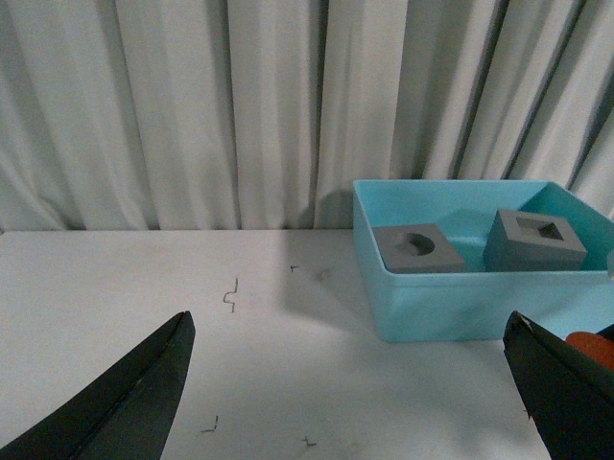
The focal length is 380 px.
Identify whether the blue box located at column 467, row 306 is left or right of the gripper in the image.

right

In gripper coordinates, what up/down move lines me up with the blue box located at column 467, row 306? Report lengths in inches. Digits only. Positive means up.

-7.7

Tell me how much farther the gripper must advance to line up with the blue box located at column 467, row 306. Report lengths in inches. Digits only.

9.2

